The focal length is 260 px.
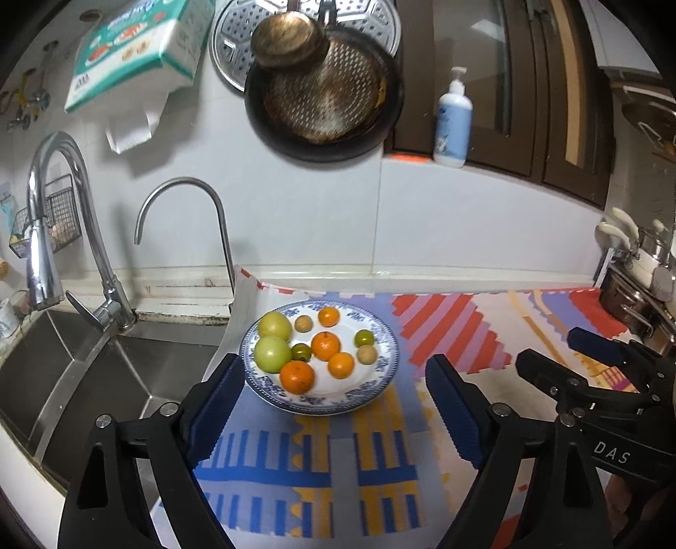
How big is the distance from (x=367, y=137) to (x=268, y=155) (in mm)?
150

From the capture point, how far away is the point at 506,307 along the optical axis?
44.7 centimetres

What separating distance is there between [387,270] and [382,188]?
0.498ft

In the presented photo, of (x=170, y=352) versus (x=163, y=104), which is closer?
(x=163, y=104)

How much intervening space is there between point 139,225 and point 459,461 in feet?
1.408

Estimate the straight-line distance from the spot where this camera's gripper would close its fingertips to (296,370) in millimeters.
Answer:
168

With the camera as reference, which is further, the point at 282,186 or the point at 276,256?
the point at 276,256

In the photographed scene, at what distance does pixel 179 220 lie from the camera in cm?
39.7

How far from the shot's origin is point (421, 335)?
0.391m

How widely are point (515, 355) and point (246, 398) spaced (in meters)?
0.407

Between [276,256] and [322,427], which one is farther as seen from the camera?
[276,256]

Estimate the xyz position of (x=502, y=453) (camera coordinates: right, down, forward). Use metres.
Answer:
(0.046, 0.046, 0.049)

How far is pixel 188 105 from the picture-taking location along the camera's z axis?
29.0cm

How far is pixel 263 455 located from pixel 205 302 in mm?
320

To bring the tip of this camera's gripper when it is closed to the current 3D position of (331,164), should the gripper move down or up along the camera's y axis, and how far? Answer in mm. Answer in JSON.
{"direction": "up", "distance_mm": 221}

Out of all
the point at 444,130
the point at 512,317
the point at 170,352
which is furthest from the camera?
the point at 512,317

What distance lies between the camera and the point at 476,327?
0.403 meters

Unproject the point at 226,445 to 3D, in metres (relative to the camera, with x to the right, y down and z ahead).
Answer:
(-0.115, 0.170, 0.222)

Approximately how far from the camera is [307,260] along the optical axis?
45.1 centimetres

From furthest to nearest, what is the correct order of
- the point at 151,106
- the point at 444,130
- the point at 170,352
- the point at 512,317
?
1. the point at 512,317
2. the point at 170,352
3. the point at 444,130
4. the point at 151,106

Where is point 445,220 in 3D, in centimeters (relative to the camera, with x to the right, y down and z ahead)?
(19.5, -11.7, 41.5)

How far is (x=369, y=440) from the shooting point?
242mm

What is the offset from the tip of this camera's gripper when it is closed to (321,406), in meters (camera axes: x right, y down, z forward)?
(-0.014, 0.099, 0.138)

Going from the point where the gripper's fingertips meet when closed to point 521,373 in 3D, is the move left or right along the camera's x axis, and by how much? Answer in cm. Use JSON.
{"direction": "right", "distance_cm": 11.2}

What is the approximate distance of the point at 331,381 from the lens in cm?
31.1

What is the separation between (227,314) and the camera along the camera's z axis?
426 millimetres

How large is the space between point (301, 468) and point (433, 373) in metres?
0.194
